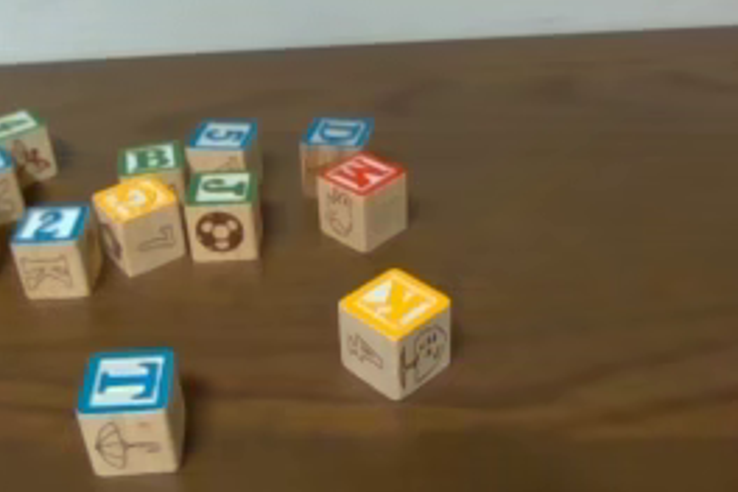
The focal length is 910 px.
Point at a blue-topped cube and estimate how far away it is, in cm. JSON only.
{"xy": [127, 409], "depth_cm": 29.7}
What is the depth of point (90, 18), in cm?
61.3
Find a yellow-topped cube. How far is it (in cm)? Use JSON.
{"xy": [392, 331], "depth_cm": 31.7}
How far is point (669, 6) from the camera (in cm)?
58.1
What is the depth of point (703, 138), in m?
0.469
